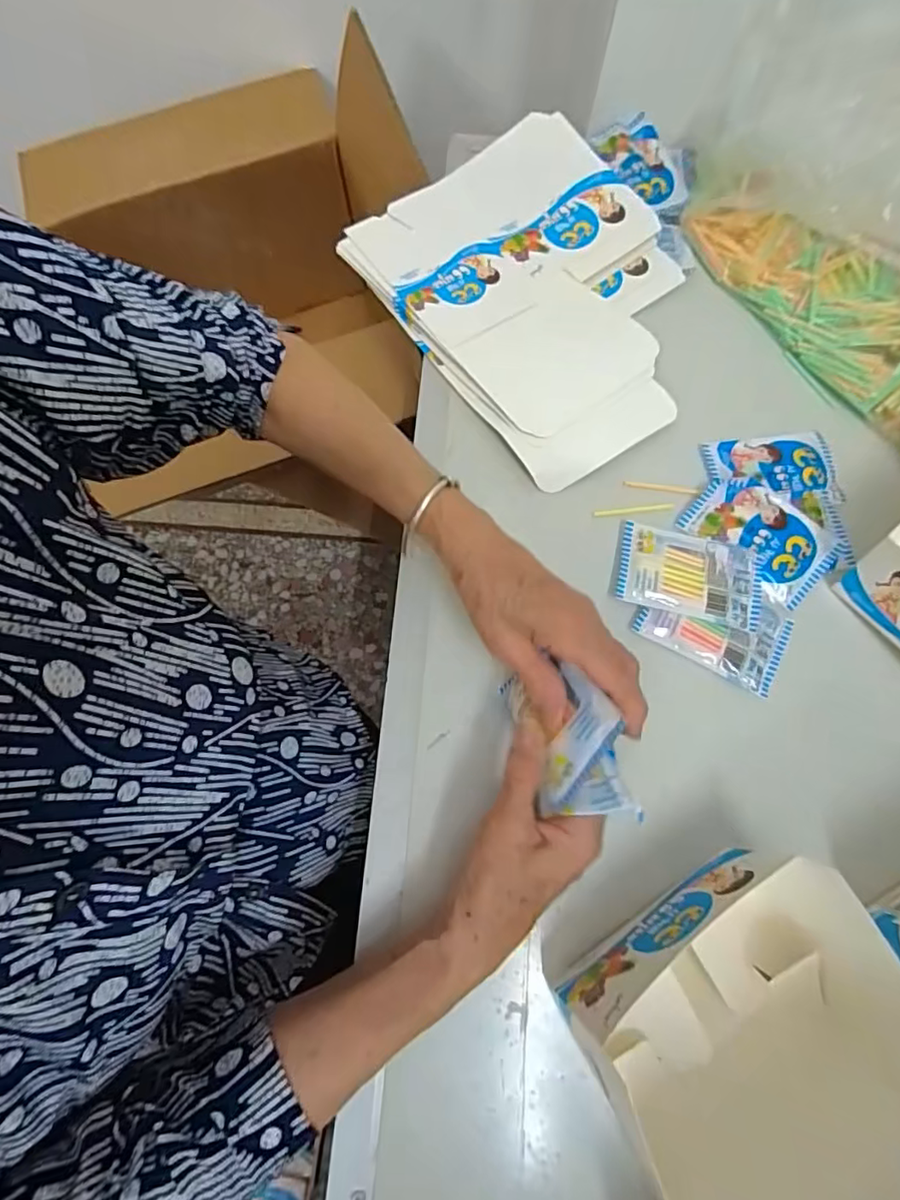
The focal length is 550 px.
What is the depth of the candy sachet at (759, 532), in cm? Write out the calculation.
Endpoints: (703, 488), (819, 581)
Physical size ~ 11.1 cm
Size in the image = sqrt((819 - 703)**2 + (581 - 488)**2) = 149 px
Distance from the camera = focal length * physical size / size in the image = 550 * 11.1 / 149 = 41.0 cm
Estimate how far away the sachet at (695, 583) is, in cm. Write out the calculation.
Endpoints: (614, 559), (763, 595)
Physical size ~ 11.3 cm
Size in the image = sqrt((763 - 614)**2 + (595 - 559)**2) = 153 px
Distance from the camera = focal length * physical size / size in the image = 550 * 11.3 / 153 = 40.6 cm
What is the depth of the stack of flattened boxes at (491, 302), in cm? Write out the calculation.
Endpoints: (447, 176), (662, 429)
Physical size ~ 28.5 cm
Size in the image = sqrt((662 - 447)**2 + (429 - 176)**2) = 332 px
Distance from the camera = focal length * physical size / size in the image = 550 * 28.5 / 332 = 47.2 cm
